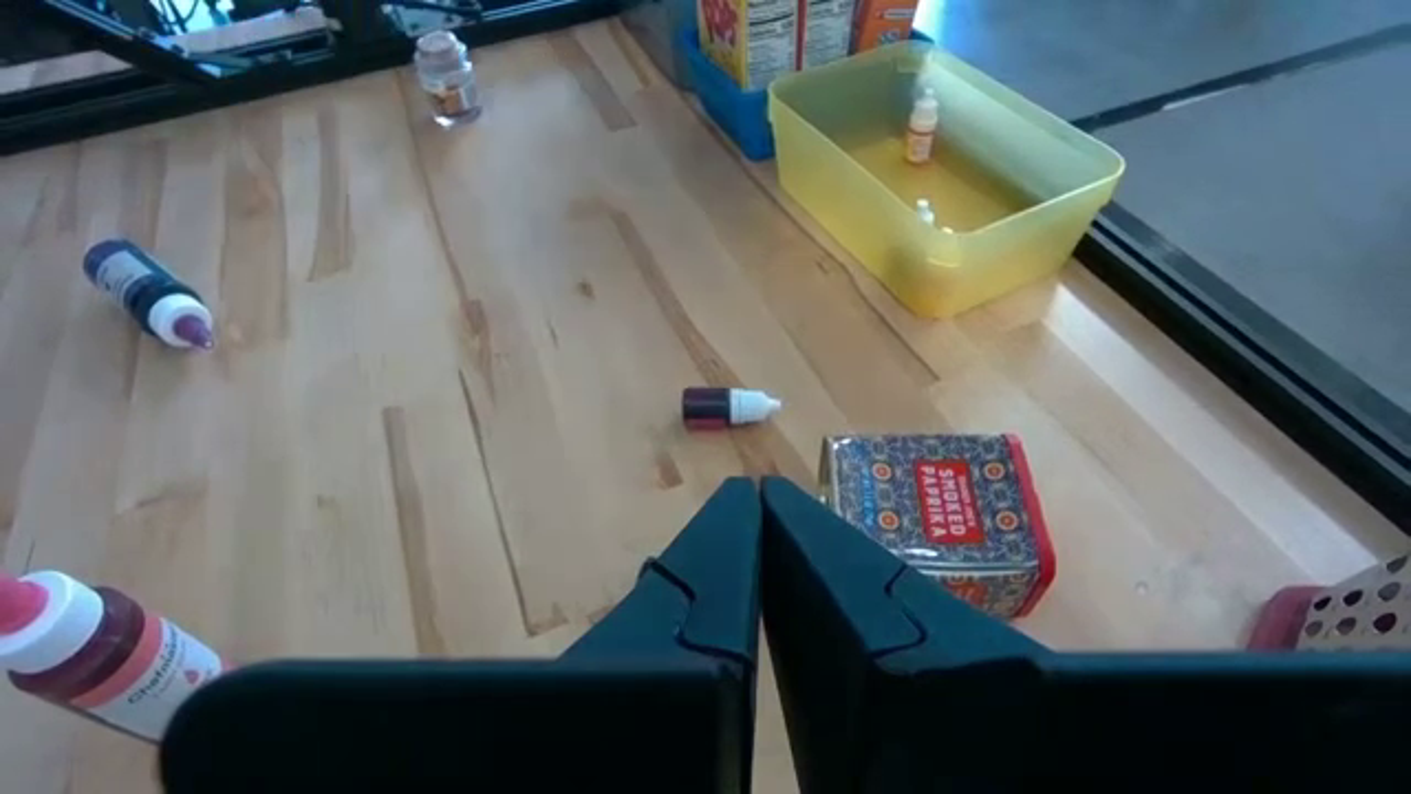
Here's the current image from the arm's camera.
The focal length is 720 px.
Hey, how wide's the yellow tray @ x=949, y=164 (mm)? approximately 206 millimetres
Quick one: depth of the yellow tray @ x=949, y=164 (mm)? approximately 489 millimetres
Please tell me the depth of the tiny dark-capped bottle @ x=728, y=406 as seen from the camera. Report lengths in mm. approximately 352 millimetres
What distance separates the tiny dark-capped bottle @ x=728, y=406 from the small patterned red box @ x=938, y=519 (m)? approximately 0.118 metres
